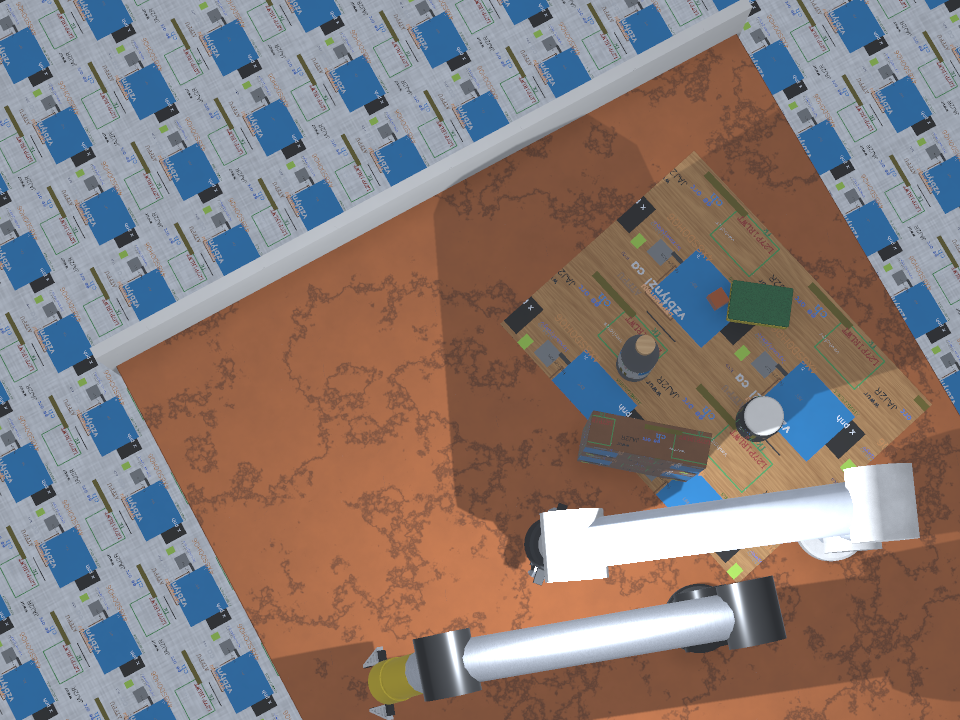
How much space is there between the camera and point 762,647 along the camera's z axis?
10.340 ft

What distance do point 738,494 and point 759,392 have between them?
0.573 feet

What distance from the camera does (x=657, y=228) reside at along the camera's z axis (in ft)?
10.648

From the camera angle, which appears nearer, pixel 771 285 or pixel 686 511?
pixel 686 511

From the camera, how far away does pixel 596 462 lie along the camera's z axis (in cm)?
314.8

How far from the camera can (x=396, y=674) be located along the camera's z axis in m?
2.895

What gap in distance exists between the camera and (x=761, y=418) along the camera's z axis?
3.097m

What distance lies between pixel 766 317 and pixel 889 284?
93.5 cm

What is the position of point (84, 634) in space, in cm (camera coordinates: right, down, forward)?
(-81.3, 56.4, 394.4)

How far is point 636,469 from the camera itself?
10.276 ft

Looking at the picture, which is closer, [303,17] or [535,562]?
[535,562]

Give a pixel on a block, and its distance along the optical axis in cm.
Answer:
(718,298), 320.2 cm

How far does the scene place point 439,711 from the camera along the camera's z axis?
3138 millimetres

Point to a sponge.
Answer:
(759,304)

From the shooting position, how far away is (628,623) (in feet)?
9.141

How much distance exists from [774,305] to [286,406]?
2.726ft

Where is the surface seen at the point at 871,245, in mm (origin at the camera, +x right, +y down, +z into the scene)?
(827, -242, 4054)

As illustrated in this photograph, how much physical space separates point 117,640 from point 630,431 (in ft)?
4.915
